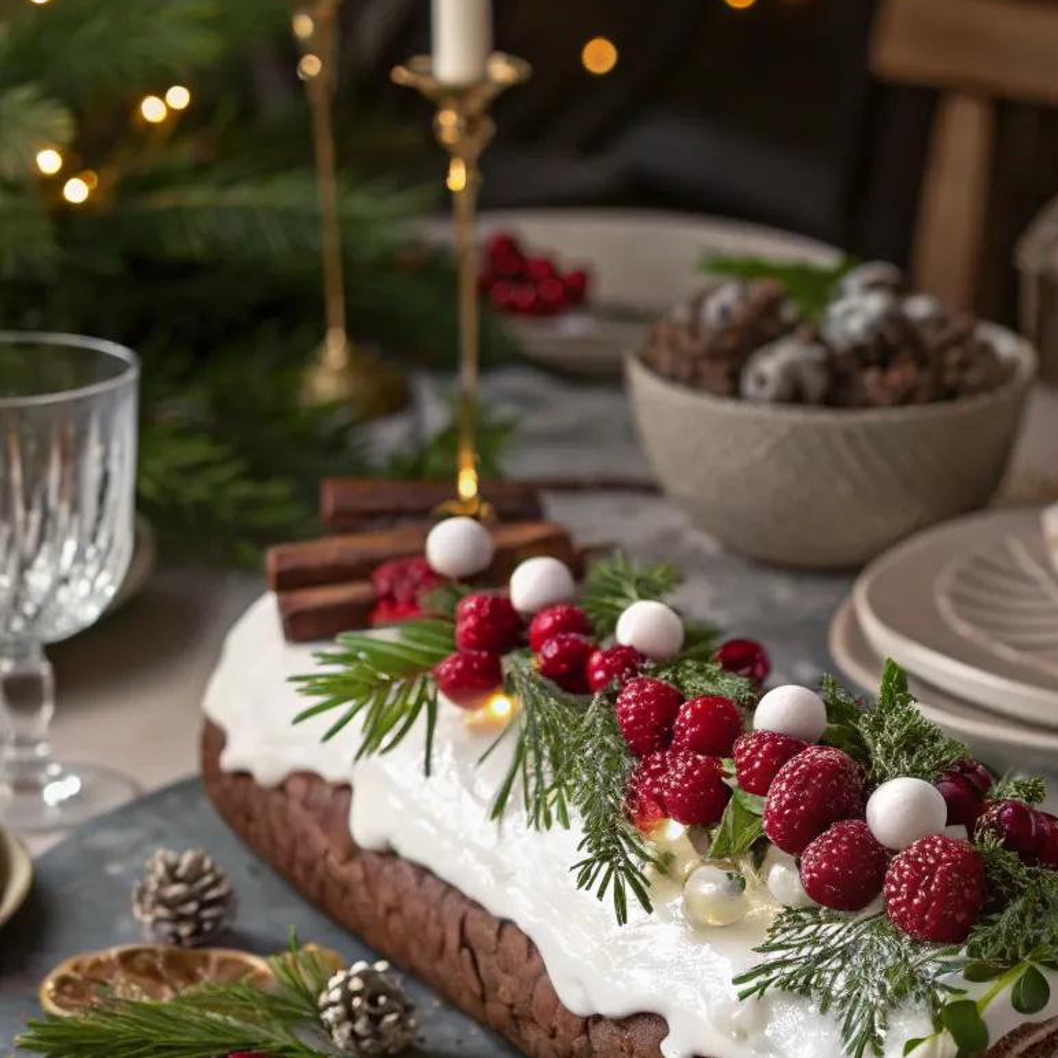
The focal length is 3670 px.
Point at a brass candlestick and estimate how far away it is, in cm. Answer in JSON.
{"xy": [321, 77], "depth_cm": 154.4}
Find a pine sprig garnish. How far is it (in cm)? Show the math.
Location: (192, 1027)
Edge pixels: (15, 1043), (314, 1005)
Apparent span = √((314 - 15)² + (1043 - 1005)²) = 301 px
Physical span ≈ 8.8 cm
Depth = focal length · physical span / apparent span = 3670 · 8.8 / 301 = 107.3 cm
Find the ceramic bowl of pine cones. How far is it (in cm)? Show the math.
Location: (832, 457)
Edge pixels: (655, 473), (1013, 439)
Apparent span = √((1013 - 655)² + (473 - 439)²) = 360 px
Physical span ≈ 13.4 cm
Depth = focal length · physical span / apparent span = 3670 · 13.4 / 360 = 136.6 cm
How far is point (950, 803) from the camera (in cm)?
101.9
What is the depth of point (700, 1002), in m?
1.02
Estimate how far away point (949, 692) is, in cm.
123.5
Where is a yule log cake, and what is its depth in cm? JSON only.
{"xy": [735, 921], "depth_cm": 101.8}
